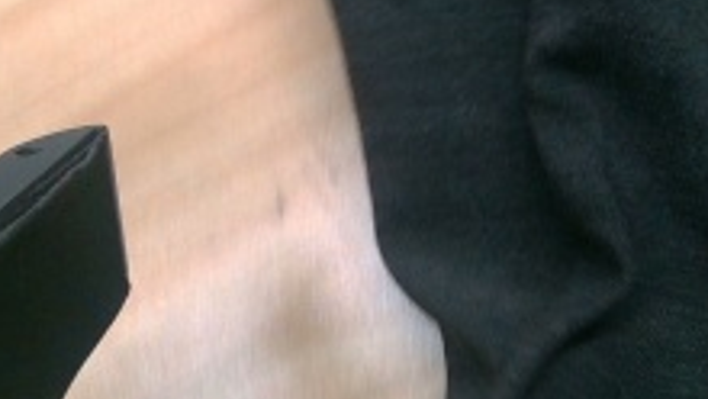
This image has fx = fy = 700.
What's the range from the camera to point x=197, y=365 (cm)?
12.9
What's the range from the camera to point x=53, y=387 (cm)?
8.3
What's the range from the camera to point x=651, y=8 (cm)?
9.9
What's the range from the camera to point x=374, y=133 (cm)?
11.6
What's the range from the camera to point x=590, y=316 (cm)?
9.5
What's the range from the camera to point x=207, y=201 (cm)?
13.7
